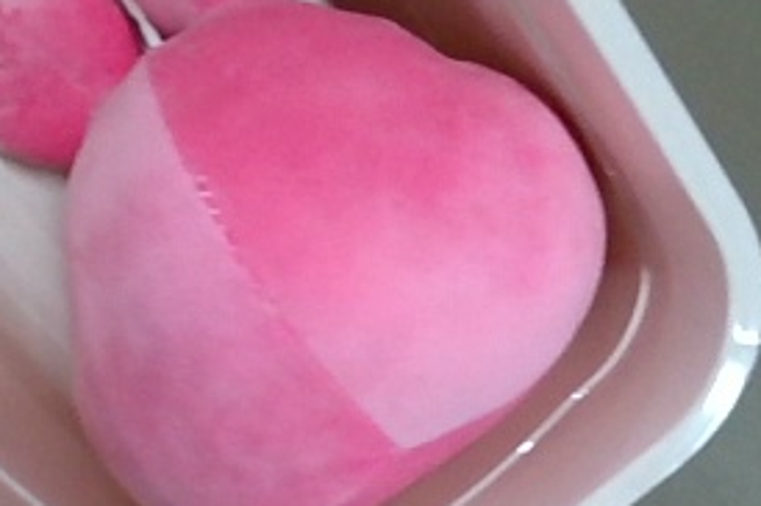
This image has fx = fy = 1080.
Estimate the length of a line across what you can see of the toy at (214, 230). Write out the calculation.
Physical span ≈ 14.3 cm
Endpoints: (73, 326), (462, 63)
Span in the image = √((462 - 73)² + (326 - 63)²) = 470 px
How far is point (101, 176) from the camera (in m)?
0.315
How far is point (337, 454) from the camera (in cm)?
31.6
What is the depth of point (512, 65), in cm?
35.9
